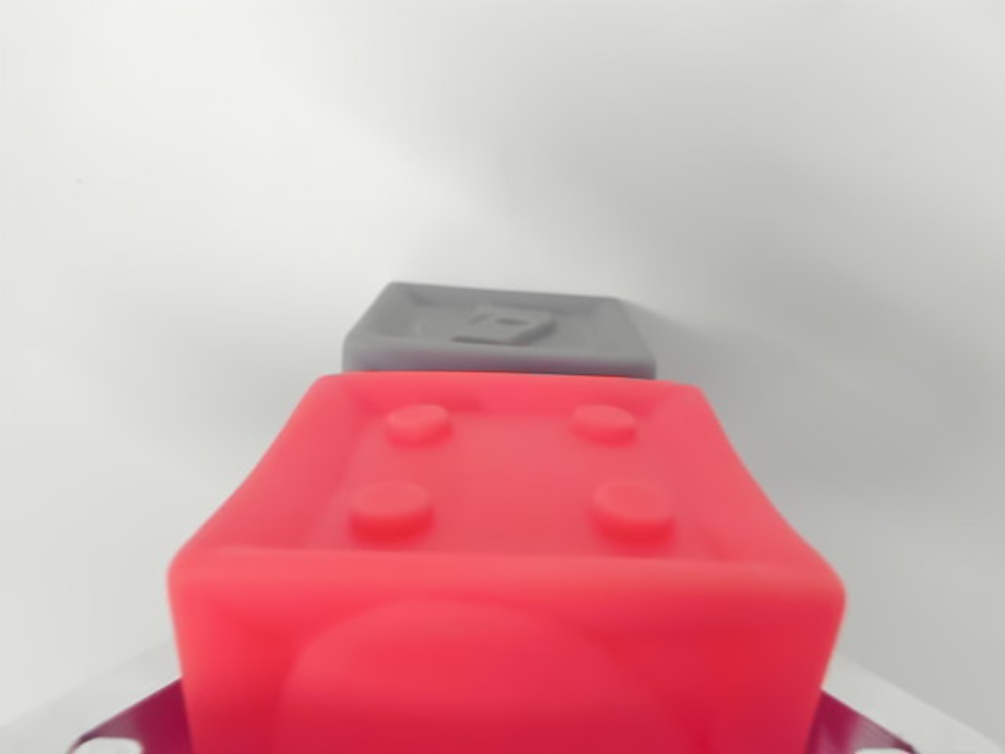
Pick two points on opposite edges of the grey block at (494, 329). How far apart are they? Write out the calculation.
True span ≈ 5.5 cm
Opposite edges: (356, 326), (638, 333)
Span in the image = √((638 - 356)² + (333 - 326)²) = 282 px
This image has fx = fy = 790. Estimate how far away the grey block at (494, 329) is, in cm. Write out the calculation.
Distance = focal length × true span / span in the image = 790 × 5.5 / 282 = 15.4 cm
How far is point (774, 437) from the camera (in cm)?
19.8
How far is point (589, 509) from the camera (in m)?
0.076
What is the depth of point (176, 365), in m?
0.195
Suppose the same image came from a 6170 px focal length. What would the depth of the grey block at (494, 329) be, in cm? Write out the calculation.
Distance = focal length × true span / span in the image = 6170 × 5.5 / 282 = 120.3 cm
